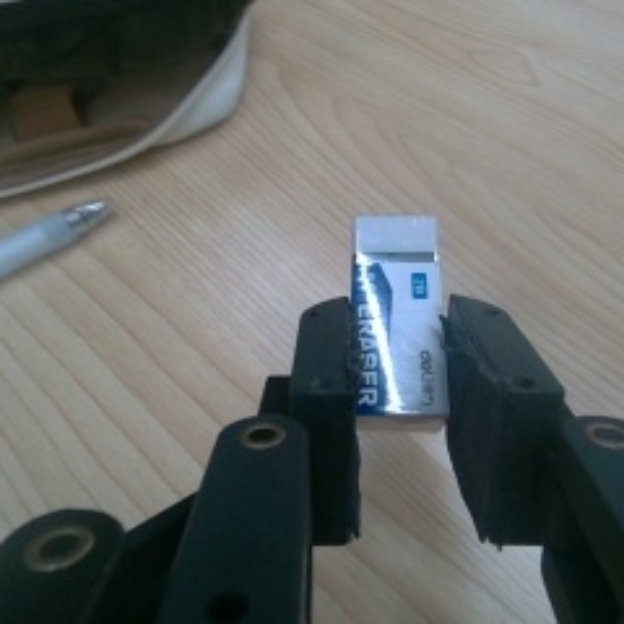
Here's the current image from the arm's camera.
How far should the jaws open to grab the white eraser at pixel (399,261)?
approx. 1.4 cm
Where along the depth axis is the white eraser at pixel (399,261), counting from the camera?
approx. 9.4 cm
